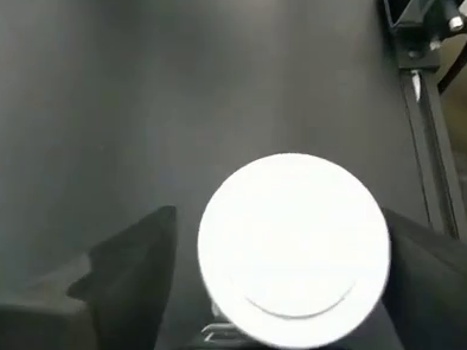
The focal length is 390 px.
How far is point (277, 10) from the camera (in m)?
0.242
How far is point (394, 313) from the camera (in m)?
0.090
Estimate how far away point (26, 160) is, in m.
0.215
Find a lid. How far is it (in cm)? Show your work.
Location: (293, 245)
Endpoints: (198, 251), (388, 251)
Apparent span = 388 - 198 = 190 px
Physical span ≈ 4.2 cm
Depth = focal length × physical span / apparent span = 390 × 4.2 / 190 = 8.6 cm
